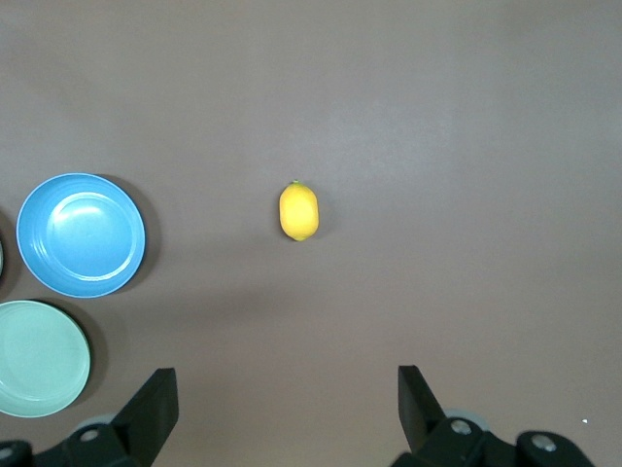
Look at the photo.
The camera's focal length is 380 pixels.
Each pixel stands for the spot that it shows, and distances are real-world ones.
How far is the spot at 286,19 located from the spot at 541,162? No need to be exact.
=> ~47 cm
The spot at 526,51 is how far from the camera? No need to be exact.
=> ~59 cm
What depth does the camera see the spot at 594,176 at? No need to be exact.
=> ~62 cm
